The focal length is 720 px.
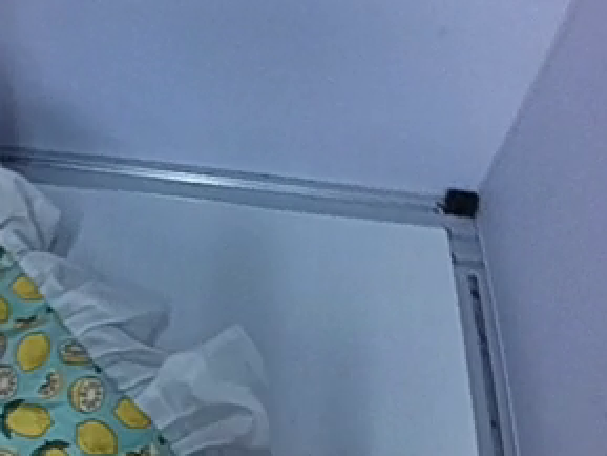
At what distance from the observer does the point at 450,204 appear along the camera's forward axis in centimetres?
68.5

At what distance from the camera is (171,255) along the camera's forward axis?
57.8 centimetres

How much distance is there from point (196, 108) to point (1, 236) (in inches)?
9.11

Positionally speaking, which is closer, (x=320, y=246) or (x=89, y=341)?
(x=89, y=341)

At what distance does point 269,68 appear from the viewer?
57.4 centimetres

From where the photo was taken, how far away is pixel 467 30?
0.545 metres

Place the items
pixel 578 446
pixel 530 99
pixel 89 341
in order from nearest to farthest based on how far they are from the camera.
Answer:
pixel 89 341
pixel 578 446
pixel 530 99

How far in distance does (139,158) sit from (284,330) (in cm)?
21.8

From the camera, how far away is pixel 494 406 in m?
0.547

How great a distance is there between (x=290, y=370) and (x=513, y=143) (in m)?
0.283

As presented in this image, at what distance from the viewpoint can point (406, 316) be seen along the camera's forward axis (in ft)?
1.912

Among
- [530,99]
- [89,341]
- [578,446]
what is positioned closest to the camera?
[89,341]

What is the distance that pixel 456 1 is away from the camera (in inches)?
20.66

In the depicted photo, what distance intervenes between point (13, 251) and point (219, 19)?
0.240 meters

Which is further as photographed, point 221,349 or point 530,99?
point 530,99

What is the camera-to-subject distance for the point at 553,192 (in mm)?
553

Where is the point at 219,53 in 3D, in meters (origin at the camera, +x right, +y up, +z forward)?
(-0.067, 0.139, 0.564)

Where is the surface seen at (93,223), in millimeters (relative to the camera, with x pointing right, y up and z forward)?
(-174, 4, 582)

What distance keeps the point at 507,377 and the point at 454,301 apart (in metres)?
0.079

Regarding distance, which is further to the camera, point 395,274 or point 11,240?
point 395,274

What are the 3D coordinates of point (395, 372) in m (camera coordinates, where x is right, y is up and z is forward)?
(0.071, -0.111, 0.545)

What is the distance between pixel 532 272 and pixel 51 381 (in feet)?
1.256

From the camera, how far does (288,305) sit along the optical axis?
568 mm
